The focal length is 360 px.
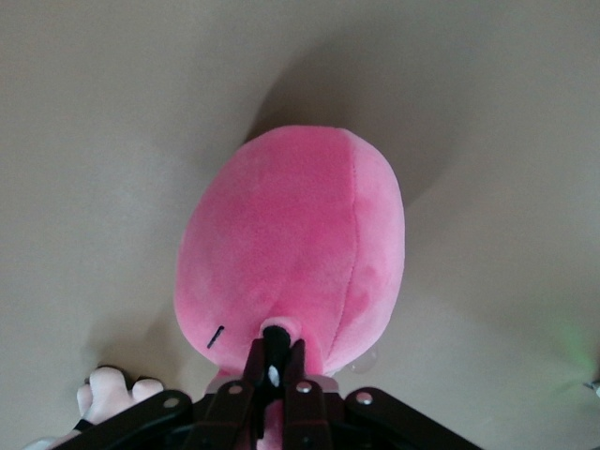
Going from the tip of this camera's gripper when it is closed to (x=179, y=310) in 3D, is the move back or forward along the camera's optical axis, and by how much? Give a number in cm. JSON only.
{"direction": "forward", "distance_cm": 3.5}

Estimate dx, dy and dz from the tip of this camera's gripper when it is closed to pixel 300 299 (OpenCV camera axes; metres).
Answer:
(0.010, -0.026, 0.002)

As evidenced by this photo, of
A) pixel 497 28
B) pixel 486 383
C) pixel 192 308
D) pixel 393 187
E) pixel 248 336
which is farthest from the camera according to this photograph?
pixel 486 383

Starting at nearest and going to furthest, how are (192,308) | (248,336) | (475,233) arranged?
1. (248,336)
2. (192,308)
3. (475,233)

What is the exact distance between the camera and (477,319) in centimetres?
41.8

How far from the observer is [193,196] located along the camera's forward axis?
1.050ft

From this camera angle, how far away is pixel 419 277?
0.38 meters

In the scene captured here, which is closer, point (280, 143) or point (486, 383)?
point (280, 143)

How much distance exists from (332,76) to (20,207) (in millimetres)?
300

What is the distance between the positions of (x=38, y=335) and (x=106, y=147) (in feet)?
0.96

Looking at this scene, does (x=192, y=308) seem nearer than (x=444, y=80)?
Yes

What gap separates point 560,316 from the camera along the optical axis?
41.6 cm

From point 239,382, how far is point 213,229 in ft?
0.29

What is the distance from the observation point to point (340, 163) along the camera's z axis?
18.6 centimetres

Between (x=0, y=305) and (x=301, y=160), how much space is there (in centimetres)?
42.2

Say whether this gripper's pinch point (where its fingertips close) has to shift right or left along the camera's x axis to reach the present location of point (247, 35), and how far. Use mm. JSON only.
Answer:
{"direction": "left", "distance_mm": 26}

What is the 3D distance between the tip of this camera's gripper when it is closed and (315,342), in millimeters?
18

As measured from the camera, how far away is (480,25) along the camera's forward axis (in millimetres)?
240

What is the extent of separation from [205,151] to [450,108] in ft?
0.64

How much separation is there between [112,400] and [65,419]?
19.9 cm

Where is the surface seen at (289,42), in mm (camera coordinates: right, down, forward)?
(-9, -126, 246)

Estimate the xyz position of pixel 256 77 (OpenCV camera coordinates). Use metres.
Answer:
(-0.033, -0.107, 0.260)

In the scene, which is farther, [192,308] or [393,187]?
[393,187]

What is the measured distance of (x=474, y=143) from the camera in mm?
290

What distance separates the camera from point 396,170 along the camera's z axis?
0.30 metres

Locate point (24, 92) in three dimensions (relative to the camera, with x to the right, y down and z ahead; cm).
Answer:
(-20.5, -9.9, 26.6)

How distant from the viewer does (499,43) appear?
24.6 centimetres
